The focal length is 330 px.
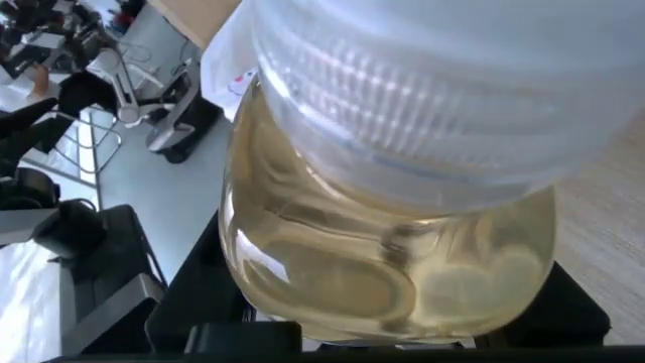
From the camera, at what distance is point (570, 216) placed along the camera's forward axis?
27.3cm

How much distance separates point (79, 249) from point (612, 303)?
2.201 ft

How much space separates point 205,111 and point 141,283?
149.4 cm

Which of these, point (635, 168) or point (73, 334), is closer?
point (635, 168)

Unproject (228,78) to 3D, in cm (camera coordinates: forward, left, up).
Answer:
(55.8, 15.7, 17.7)

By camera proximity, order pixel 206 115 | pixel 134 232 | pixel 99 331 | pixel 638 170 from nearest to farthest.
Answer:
pixel 638 170 → pixel 99 331 → pixel 134 232 → pixel 206 115

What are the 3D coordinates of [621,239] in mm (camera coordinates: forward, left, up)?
(249, -229, -43)

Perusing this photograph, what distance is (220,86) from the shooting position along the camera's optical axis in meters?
0.547

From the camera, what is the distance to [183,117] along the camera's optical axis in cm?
180.2

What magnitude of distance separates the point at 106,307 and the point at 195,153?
5.371ft

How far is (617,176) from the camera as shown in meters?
0.268

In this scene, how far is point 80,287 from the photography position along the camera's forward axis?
508 millimetres

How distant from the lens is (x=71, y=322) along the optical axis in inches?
18.56

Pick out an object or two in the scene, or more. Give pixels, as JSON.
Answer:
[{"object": "clear plastic bottle", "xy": [404, 251]}]

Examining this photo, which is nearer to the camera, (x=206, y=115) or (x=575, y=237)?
(x=575, y=237)

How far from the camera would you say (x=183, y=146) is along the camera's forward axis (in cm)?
190.4

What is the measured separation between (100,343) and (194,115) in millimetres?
1540

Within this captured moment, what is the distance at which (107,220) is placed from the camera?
22.86 inches
